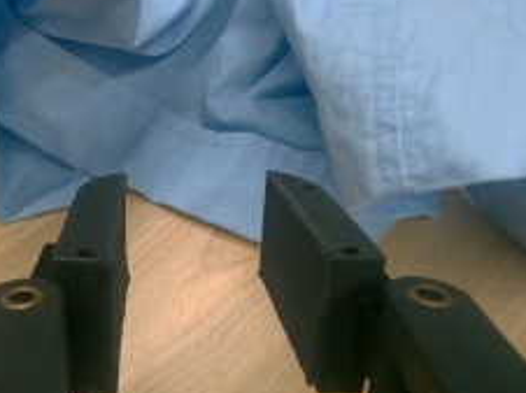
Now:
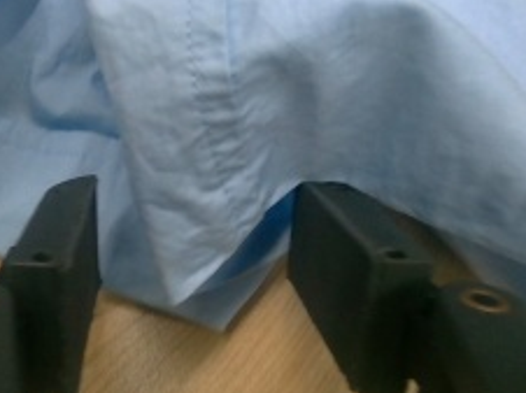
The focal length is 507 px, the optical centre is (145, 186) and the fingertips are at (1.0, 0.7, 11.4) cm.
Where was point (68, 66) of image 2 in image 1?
[233, 88]
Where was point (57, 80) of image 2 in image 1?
[224, 97]
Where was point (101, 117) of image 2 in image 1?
[259, 124]
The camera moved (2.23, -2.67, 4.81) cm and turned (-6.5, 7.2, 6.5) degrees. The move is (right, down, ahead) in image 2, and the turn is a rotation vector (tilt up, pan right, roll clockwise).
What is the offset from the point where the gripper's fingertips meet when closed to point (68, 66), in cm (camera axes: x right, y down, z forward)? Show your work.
Same point in image 1: (233, 88)
Lens distortion: small
Without the rotation = (233, 88) rotated by (6.5, -7.2, -6.5) degrees = (155, 22)
Disparity in x = 155 - 68 = 87 px
Pixels from centre = 155 - 145 = 10 px
Depth = (focal length · move right - pixels from centre · move ahead) / disparity = (507 · 2.23 - 10 · 4.81) / 87 = (1130.61 - 48.1) / 87 = 1082.51 / 87 = 12.4 cm
Right of the camera = (x - centre x) · depth / focal length = (68 - 145) · 12.4 / 507 = -1.9 cm
Down from the camera = (y - centre y) · depth / focal length = (66 - 186) · 12.4 / 507 = -2.9 cm
From the fingertips = (right, down, depth) - fingertips = (-1.9, -2.9, 12.4) - (1.0, 0.7, 11.4) = (-2.9, -3.6, 1.0) cm
Between the fingers? no
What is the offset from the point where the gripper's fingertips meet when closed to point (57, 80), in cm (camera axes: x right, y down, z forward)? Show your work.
Same point in image 1: (224, 97)
Lens distortion: small
Without the rotation = (224, 97) rotated by (6.5, -7.2, -6.5) degrees = (147, 33)
Disparity in x = 147 - 57 = 90 px
Pixels from centre = 147 - 145 = 2 px
Depth = (focal length · move right - pixels from centre · move ahead) / disparity = (507 · 2.23 - 2 · 4.81) / 90 = (1130.61 - 9.62) / 90 = 1120.99 / 90 = 12.5 cm
Right of the camera = (x - centre x) · depth / focal length = (57 - 145) · 12.5 / 507 = -2.2 cm
Down from the camera = (y - centre y) · depth / focal length = (80 - 186) · 12.5 / 507 = -2.6 cm
From the fingertips = (right, down, depth) - fingertips = (-2.2, -2.6, 12.5) - (1.0, 0.7, 11.4) = (-3.2, -3.3, 1.1) cm
Between the fingers? no
